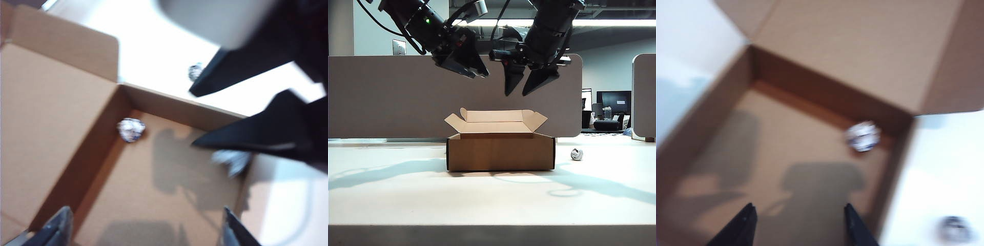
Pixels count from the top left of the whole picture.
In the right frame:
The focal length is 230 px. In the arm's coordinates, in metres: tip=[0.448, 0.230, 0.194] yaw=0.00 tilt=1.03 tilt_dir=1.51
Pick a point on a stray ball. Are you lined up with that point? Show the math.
Stray ball: pixel (954, 226)
Going straight down, the gripper lands at: (799, 230)
Offset right in the image ≈ 0.158 m
Offset up in the image ≈ 0.008 m
Image right, in the arm's axes = (cos(yaw), sin(yaw)) = (cos(0.00), sin(0.00)) = (1.000, 0.000)
Image up, in the arm's axes = (-sin(yaw), cos(yaw)) = (0.000, 1.000)
Move = offset right × image right + offset up × image up = 0.158 × (1.000, 0.000) + 0.008 × (0.000, 1.000) = (0.158, 0.008) m
New position = tip + move = (0.448, 0.230) + (0.158, 0.008) = (0.606, 0.238) m
Length of the move = √(0.158² + 0.008²) = 0.158 m
Lined up (within 0.02 m)? 0.158 ≥ 0.02, so no
